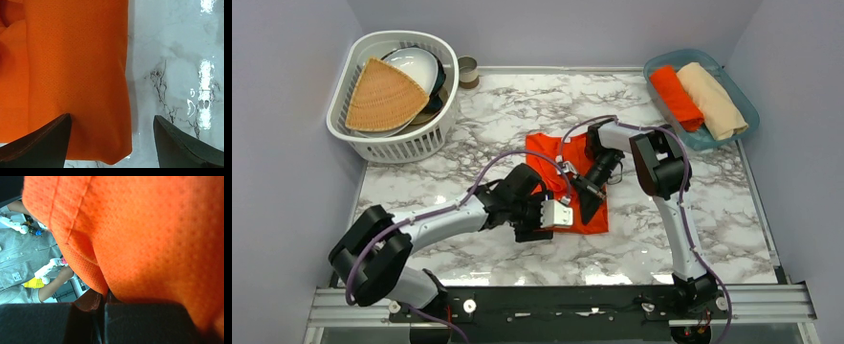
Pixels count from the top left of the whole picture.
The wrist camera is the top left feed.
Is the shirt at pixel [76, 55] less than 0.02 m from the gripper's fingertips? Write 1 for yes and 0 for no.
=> 0
